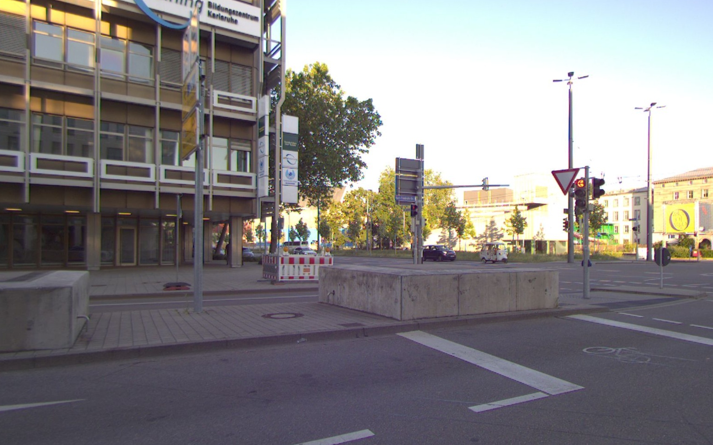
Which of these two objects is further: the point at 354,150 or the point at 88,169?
the point at 354,150

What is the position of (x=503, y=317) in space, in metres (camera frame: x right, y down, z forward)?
(2.70, 1.66, 8.12)

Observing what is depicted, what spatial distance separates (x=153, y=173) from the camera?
2288 cm

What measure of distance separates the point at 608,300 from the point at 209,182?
20.4 m

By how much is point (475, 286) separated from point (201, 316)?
16.1ft

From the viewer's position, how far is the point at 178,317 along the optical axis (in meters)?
7.87

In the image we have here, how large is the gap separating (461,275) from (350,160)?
3266 cm

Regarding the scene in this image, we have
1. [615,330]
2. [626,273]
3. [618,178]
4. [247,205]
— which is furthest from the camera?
[618,178]

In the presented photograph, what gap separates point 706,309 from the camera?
9.31 m

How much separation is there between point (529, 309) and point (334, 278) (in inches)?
159

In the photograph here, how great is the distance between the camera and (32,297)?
5.40 m

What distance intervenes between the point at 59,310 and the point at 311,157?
1179 inches

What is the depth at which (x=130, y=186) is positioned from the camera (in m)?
22.8

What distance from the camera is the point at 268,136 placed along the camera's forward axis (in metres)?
28.4

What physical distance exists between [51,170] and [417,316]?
20534 millimetres

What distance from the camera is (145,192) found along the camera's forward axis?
77.4 feet

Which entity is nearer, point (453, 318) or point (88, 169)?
point (453, 318)

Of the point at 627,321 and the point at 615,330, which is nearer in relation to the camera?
the point at 615,330

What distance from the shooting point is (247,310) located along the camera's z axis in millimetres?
8716

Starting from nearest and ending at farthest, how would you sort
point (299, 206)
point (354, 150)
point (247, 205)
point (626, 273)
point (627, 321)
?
point (627, 321)
point (626, 273)
point (247, 205)
point (354, 150)
point (299, 206)

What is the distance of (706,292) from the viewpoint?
12.5 m

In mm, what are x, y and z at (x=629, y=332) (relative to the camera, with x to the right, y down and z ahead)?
(4389, 1694, 7019)

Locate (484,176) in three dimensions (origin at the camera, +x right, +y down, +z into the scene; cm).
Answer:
(891, -304, 3142)
